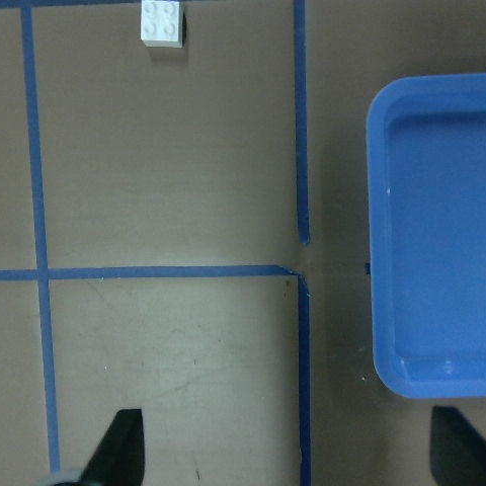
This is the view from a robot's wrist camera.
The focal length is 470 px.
If the white block at pixel 161,22 switched sides relative to the gripper, would it end up on the camera's right? -> yes
Mirror this picture across its vertical midline: is the white block at pixel 161,22 now right or left of centre? -> right
For a grab at the centre of this view, which way should the robot correct to get the blue tray at pixel 471,151, left or right? -> right
